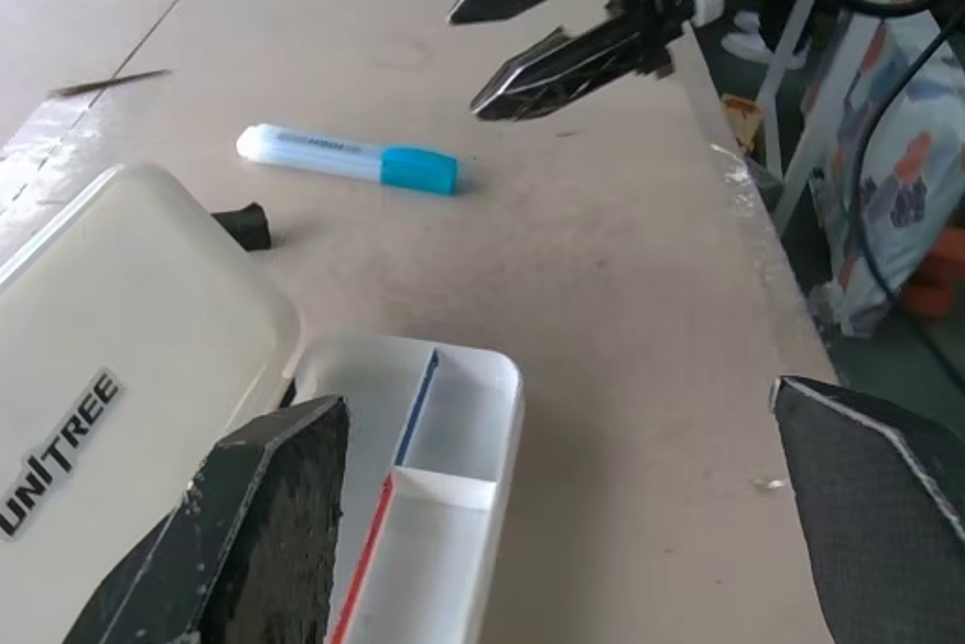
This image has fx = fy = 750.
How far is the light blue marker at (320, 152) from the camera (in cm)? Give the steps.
True size: about 11.7 cm
Edge pixels: (239, 138), (456, 176)
Size in pixels = sqrt((456 - 239)^2 + (176 - 138)^2) = 220 px
Distance from the camera = focal length * true size / size in pixels = 750 * 11.7 / 220 = 39.9 cm
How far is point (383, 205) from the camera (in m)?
0.373
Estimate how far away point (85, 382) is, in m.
0.197
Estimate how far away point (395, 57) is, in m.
0.483
